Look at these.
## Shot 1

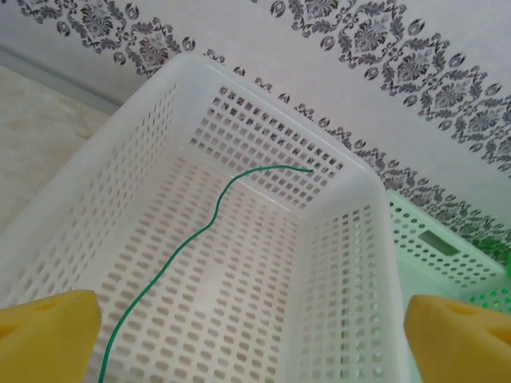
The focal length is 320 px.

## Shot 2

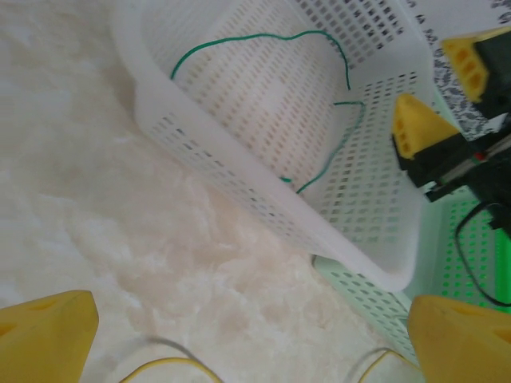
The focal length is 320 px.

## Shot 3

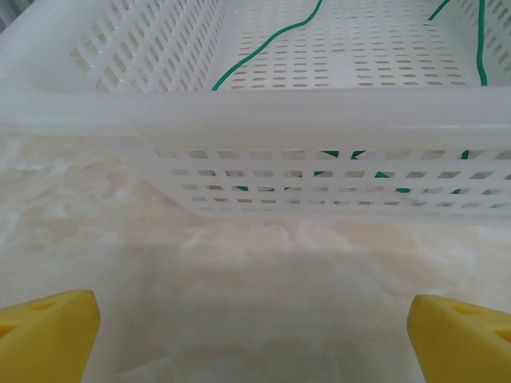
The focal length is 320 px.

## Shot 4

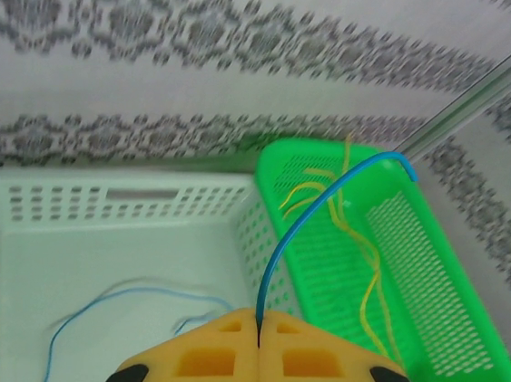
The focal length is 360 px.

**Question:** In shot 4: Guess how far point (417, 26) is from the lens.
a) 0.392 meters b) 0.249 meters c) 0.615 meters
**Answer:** a) 0.392 meters

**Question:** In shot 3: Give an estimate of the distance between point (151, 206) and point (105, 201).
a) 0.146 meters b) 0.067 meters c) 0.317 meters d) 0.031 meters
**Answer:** d) 0.031 meters

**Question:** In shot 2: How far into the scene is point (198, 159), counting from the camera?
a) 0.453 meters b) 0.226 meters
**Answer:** b) 0.226 meters

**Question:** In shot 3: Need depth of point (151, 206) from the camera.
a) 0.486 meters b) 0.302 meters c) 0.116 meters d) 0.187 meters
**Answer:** d) 0.187 meters

